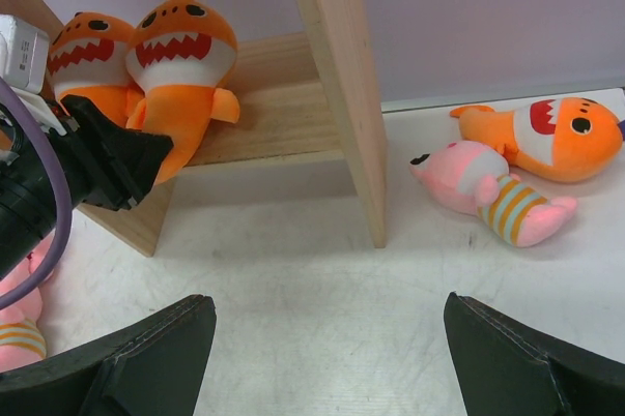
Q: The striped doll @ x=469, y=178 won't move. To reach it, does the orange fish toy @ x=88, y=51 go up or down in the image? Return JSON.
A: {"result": "down"}
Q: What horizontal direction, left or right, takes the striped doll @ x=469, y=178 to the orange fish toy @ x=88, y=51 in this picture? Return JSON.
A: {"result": "left"}
